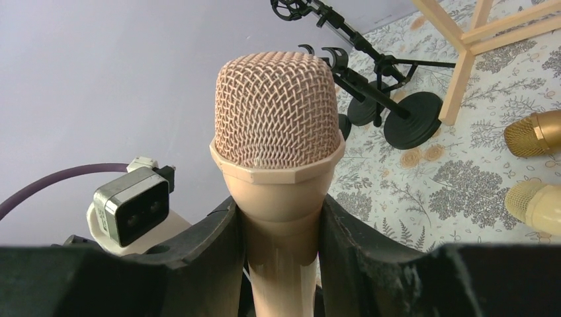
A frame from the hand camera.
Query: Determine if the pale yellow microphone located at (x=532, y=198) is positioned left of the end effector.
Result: No.
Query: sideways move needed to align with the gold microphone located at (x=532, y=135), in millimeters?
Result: Right by 264 millimeters.
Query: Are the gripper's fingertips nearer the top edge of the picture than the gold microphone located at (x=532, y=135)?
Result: No.
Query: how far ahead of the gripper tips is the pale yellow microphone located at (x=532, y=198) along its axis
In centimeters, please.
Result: 6.5 centimeters.
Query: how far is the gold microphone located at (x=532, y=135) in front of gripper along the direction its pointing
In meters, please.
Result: 0.132 meters.
